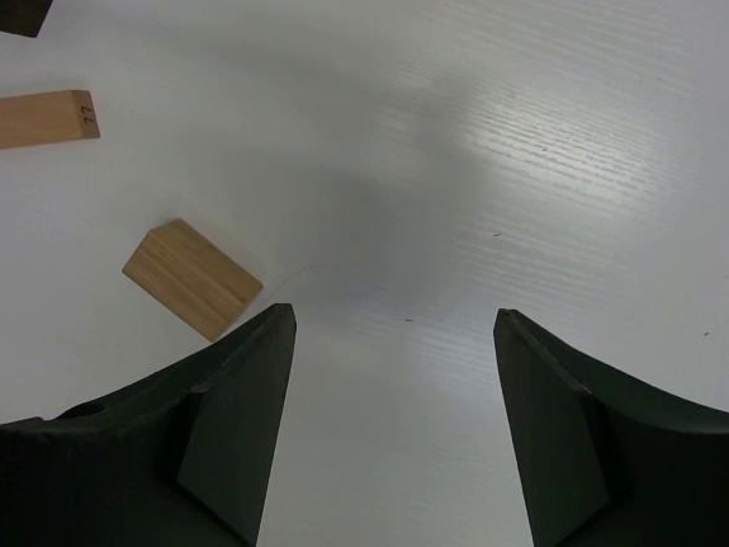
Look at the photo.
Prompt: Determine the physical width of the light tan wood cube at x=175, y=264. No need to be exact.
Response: 4 cm

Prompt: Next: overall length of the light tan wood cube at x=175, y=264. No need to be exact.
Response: 6 cm

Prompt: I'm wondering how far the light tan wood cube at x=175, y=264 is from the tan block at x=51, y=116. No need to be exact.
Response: 10 cm

